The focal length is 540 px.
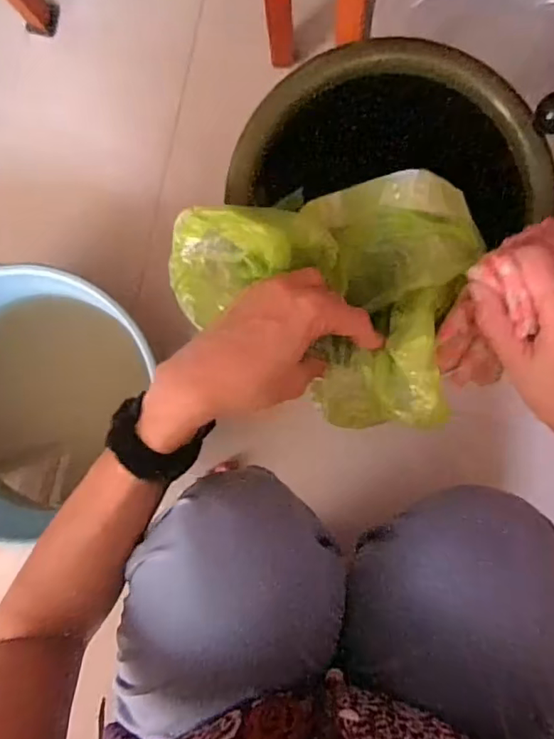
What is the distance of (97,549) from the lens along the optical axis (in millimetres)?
326

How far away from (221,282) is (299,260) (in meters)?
0.058

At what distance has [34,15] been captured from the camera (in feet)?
2.181

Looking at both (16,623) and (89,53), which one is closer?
(16,623)

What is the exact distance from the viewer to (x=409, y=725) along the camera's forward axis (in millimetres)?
306

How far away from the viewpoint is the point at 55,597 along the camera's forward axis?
0.327 m

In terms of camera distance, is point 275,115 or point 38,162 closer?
point 275,115

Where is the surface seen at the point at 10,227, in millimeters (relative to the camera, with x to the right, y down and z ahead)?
(-331, -176, 677)

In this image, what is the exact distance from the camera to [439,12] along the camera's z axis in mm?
610

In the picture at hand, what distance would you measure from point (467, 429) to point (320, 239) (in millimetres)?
511

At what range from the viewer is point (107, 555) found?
0.334m

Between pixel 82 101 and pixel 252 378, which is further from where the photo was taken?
pixel 82 101

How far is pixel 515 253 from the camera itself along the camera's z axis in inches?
13.06

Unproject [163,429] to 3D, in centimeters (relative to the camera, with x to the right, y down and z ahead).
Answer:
(-6.2, 3.3, 29.8)

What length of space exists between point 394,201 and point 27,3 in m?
0.569

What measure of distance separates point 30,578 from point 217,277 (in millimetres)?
225

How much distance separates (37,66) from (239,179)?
519 millimetres

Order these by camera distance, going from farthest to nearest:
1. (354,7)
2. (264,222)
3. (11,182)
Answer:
1. (11,182)
2. (354,7)
3. (264,222)

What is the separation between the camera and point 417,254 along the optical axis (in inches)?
14.08

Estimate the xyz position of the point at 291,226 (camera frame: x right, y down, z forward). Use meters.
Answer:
(0.010, -0.094, 0.356)

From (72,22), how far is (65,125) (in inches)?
5.21

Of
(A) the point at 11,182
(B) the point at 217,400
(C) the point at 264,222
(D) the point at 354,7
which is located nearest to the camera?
(B) the point at 217,400

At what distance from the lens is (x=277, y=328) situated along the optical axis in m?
0.303
